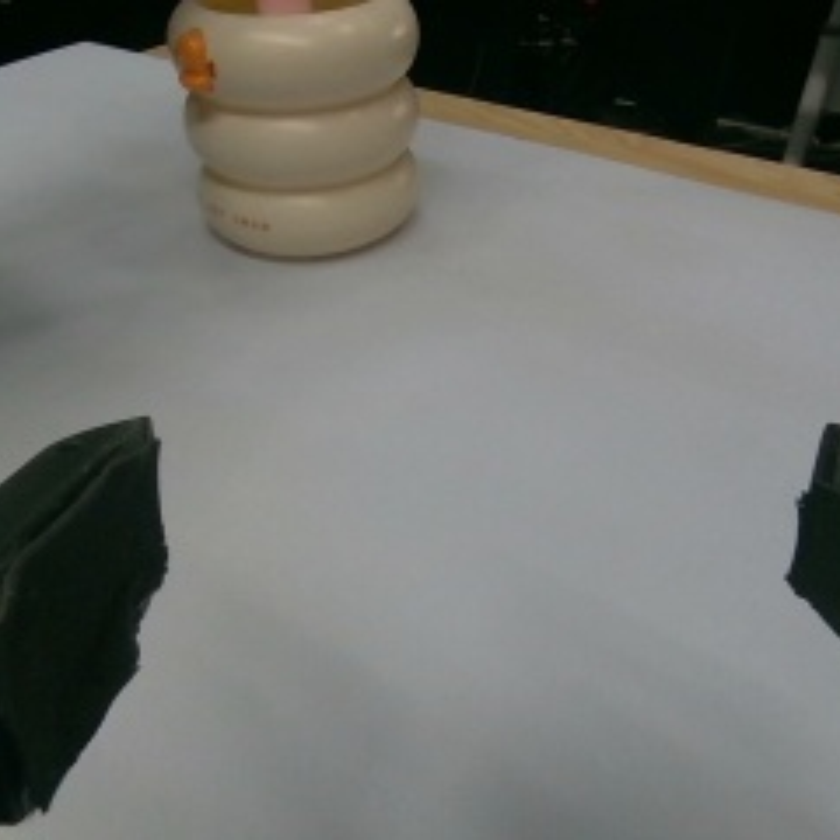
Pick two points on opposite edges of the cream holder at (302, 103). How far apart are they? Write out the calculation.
Real size: about 9.5 cm
Edge pixels: (187, 127), (414, 127)
Size in the image = 414 - 187 = 227 px
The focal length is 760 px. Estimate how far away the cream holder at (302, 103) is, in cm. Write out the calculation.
Distance from the camera = focal length * real size / size in the image = 760 * 9.5 / 227 = 31.8 cm
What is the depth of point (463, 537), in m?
0.219
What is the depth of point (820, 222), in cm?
35.7
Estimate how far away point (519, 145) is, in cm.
43.1
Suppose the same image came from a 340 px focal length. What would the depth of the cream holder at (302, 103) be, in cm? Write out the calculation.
Distance from the camera = focal length * real size / size in the image = 340 * 9.5 / 227 = 14.2 cm
